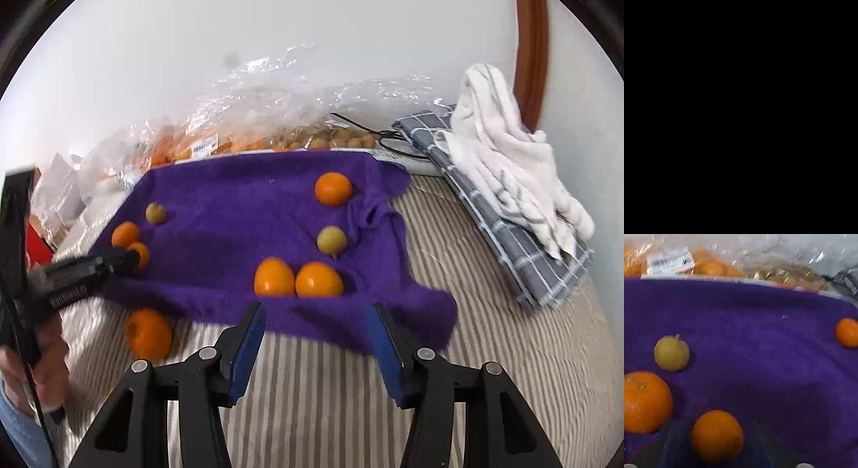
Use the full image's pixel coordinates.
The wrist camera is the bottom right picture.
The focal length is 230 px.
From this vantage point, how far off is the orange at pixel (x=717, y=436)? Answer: Its depth is about 11.2 cm.
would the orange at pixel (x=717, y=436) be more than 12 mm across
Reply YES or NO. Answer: YES
